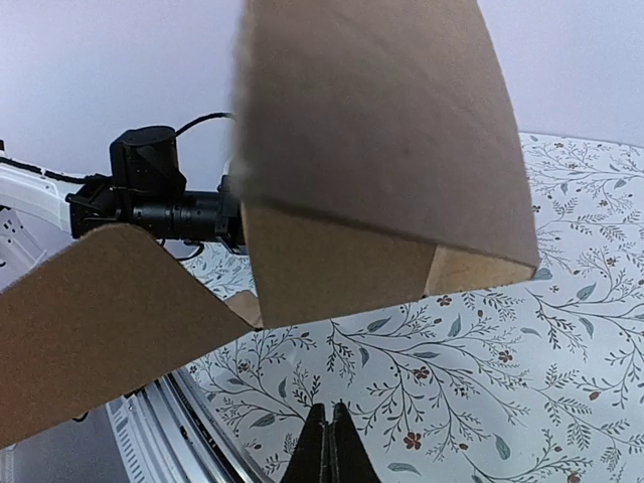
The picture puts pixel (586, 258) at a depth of 32.9 cm.
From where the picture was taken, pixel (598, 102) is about 42.5 cm away.
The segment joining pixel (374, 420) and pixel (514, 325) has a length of 17.6 cm.
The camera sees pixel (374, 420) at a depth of 30.6 cm.
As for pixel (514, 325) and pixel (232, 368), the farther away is pixel (232, 368).
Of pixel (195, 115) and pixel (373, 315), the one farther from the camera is pixel (195, 115).
